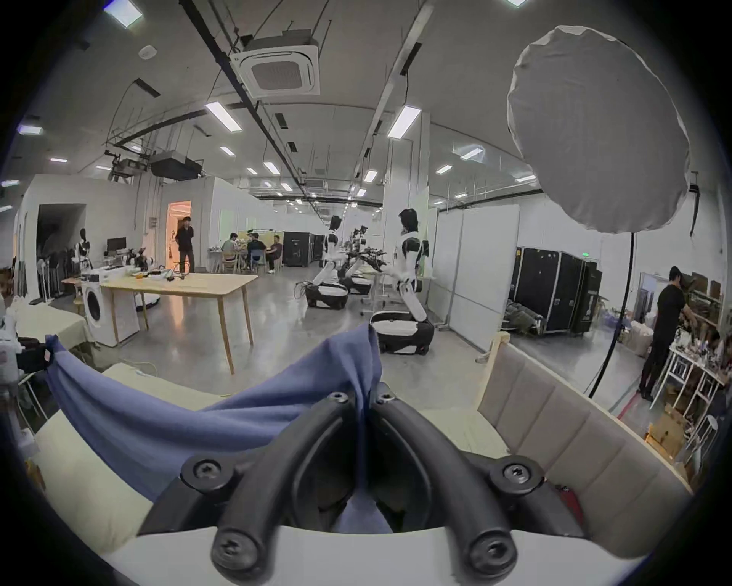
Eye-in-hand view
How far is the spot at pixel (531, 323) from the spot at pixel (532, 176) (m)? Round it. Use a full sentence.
The distance separating the spot at pixel (531, 323) and the spot at pixel (532, 176) is roughly 6.8 metres.
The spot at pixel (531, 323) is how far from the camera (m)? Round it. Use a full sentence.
From where the picture was taken, the spot at pixel (531, 323) is about 2.7 metres away.
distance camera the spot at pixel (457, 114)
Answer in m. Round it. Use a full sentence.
The spot at pixel (457, 114) appears at a camera distance of 4.1 metres.
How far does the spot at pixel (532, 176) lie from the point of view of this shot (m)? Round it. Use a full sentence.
The distance from the camera to the spot at pixel (532, 176) is 5.8 metres.
